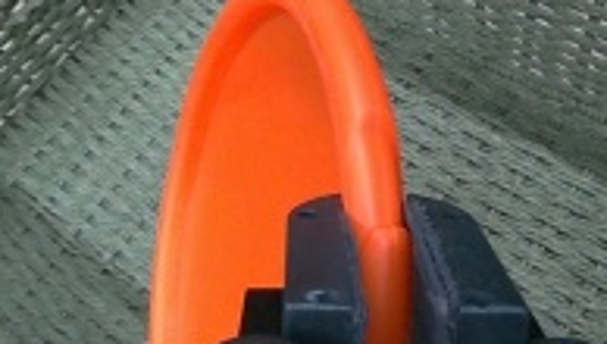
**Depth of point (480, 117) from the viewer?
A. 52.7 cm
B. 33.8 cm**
B.

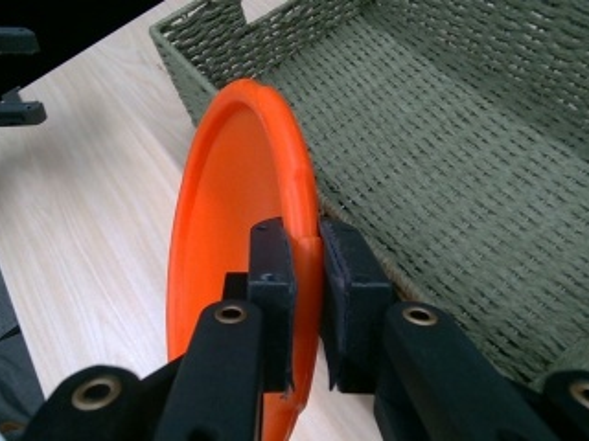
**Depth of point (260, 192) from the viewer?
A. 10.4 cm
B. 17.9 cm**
B.

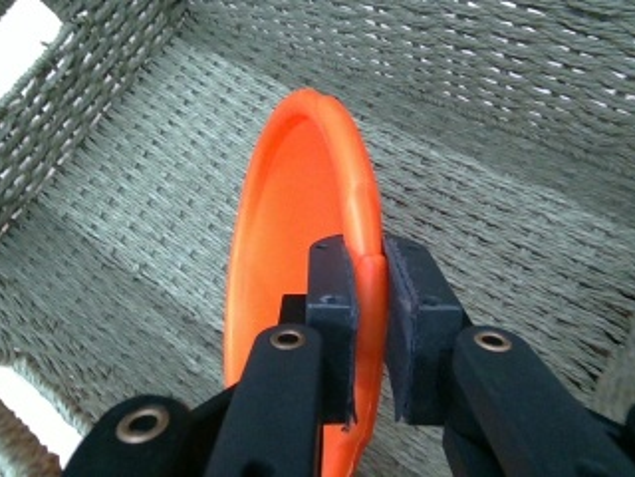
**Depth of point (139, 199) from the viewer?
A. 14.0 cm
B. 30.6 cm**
B.

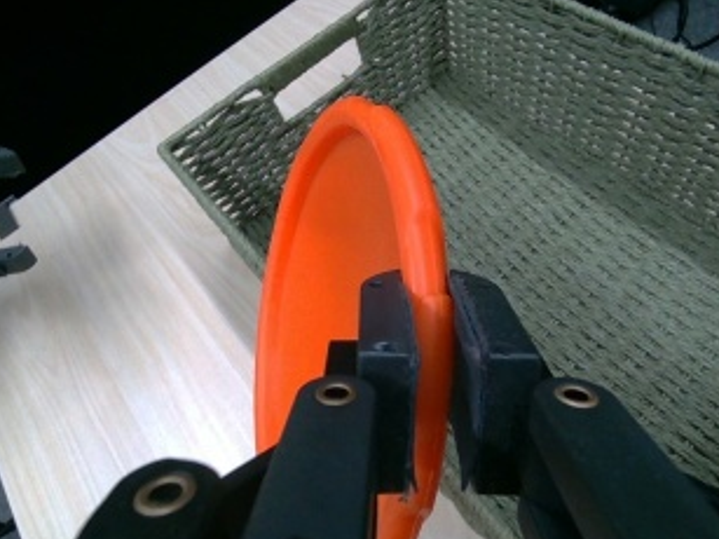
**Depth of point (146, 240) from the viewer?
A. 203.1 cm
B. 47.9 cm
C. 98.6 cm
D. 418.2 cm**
B.

